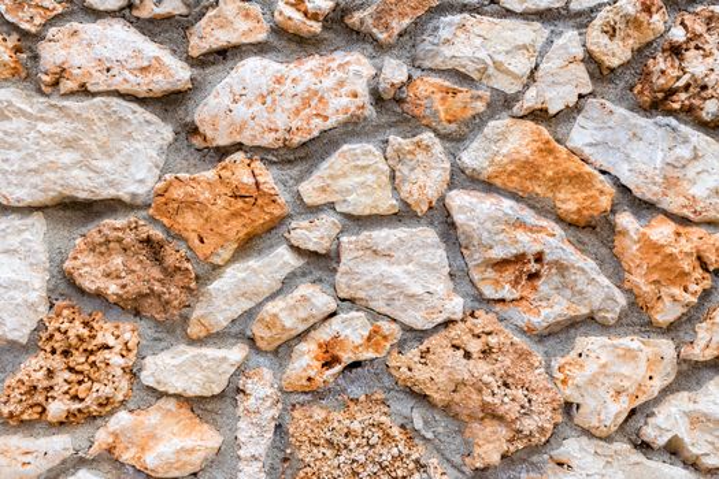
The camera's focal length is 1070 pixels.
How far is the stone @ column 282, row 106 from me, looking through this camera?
75.6 inches.

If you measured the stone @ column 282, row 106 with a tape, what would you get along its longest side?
My estimate is 13.0 inches.

